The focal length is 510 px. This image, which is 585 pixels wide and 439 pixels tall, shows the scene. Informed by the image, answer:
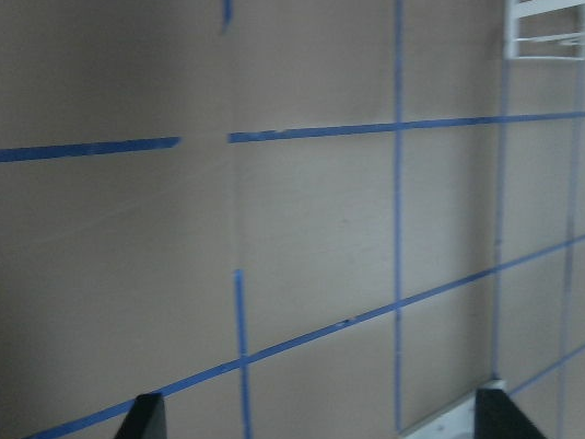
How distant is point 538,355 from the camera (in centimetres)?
95.6

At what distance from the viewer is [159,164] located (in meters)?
0.471

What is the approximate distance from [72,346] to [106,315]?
0.038m

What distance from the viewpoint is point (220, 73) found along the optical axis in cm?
49.9

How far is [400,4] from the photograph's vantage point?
639mm

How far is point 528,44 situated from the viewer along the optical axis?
822 mm

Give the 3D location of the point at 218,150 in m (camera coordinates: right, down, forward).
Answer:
(-0.075, -0.069, 0.507)

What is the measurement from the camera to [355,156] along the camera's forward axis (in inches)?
24.53

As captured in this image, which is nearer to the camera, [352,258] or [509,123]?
[352,258]

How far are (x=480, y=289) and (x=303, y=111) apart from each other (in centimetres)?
44.5

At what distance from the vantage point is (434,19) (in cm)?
68.1

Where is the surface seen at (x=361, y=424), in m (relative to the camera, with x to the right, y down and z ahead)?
(0.091, 0.272, 0.677)

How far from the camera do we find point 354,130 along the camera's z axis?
24.32 inches

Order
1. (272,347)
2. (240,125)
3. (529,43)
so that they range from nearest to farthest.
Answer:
1. (240,125)
2. (272,347)
3. (529,43)

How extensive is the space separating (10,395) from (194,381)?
17.0cm

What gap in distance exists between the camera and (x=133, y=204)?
0.460 metres

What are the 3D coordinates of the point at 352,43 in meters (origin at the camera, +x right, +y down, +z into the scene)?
(0.071, -0.207, 0.600)

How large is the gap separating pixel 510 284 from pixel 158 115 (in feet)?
2.191

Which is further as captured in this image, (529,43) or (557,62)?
(557,62)

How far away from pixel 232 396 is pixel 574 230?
2.536ft

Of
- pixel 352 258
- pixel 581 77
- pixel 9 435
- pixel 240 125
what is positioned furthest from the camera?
pixel 581 77

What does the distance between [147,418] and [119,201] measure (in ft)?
1.152

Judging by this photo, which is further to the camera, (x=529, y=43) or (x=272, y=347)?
(x=529, y=43)
